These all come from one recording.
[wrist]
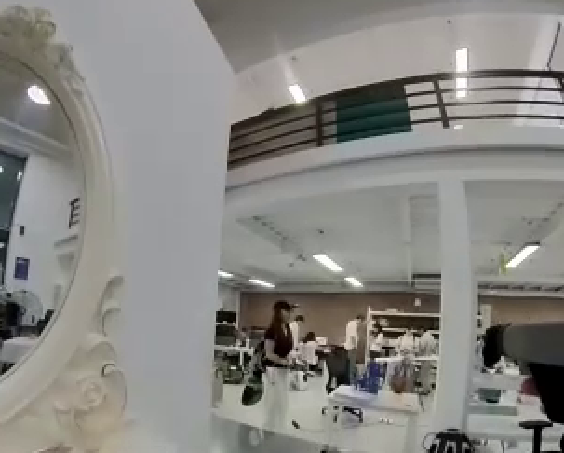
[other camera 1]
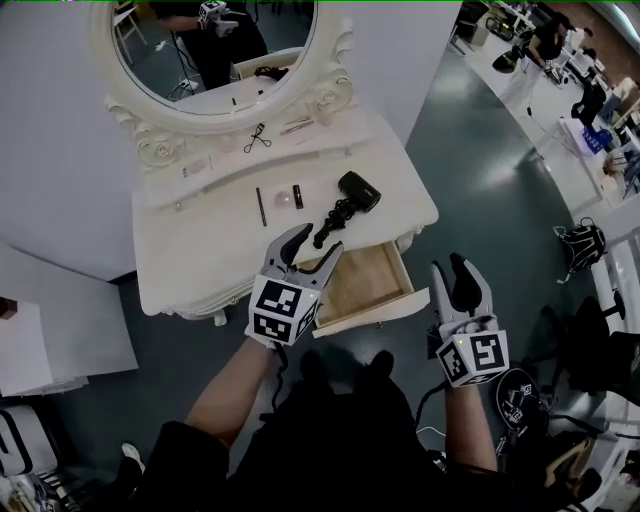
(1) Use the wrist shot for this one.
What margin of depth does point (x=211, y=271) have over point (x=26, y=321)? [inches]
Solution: 19.2 inches
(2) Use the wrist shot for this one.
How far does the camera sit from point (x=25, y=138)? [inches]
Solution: 15.7 inches
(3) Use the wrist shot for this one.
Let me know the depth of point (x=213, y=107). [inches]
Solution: 37.3 inches
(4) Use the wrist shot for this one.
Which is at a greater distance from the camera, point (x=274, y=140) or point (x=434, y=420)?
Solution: point (x=274, y=140)
